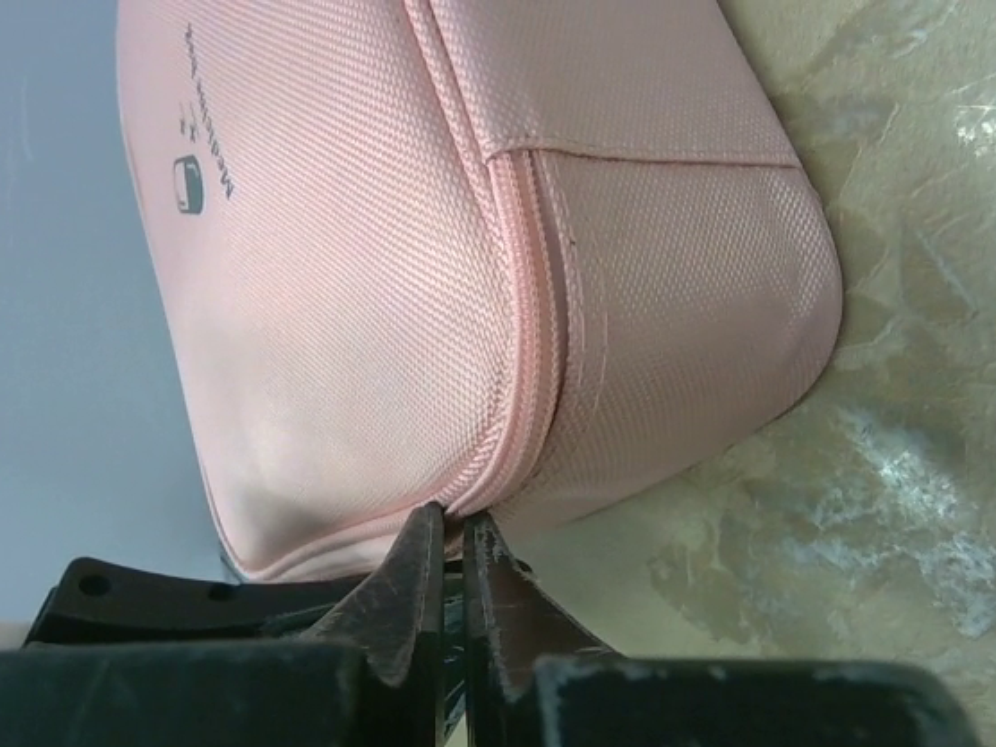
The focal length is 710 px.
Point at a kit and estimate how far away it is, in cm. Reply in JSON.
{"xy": [360, 269], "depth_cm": 15.0}
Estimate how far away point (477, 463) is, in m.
0.13
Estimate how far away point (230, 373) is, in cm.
23.0
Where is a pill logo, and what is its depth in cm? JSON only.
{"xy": [185, 180], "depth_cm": 22.9}
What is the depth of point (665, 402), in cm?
14.2
